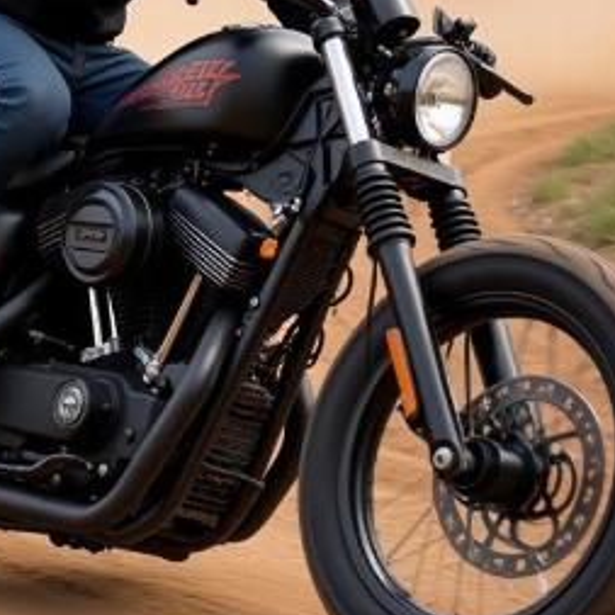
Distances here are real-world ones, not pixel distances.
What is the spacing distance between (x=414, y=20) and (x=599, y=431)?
41.0 inches

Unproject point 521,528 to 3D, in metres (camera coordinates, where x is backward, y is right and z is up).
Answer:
(-5.47, 0.44, -0.46)

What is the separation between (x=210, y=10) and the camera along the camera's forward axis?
16.8m

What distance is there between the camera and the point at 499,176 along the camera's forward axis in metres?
12.7

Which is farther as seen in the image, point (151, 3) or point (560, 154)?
point (151, 3)

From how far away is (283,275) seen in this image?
225 inches

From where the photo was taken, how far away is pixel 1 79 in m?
6.04

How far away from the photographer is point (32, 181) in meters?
6.27

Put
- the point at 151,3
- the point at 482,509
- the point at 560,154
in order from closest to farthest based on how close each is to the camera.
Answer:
1. the point at 482,509
2. the point at 560,154
3. the point at 151,3

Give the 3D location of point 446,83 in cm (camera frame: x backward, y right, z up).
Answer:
(-562, 30, 48)

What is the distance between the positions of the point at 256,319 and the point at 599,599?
1.04 meters

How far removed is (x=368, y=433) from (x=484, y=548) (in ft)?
1.45

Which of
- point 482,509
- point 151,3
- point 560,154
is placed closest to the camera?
point 482,509

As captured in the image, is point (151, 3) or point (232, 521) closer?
point (232, 521)

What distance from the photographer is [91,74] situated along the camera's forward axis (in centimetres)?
640

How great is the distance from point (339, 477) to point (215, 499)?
0.38 m

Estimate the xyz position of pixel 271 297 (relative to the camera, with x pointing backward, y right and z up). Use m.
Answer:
(-5.72, -0.08, 0.02)

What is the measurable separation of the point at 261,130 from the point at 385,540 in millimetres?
954

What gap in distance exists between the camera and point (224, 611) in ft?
20.7

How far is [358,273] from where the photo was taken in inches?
417

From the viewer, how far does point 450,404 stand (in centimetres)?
540

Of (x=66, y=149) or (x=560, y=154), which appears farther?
(x=560, y=154)

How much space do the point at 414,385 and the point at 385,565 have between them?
479mm
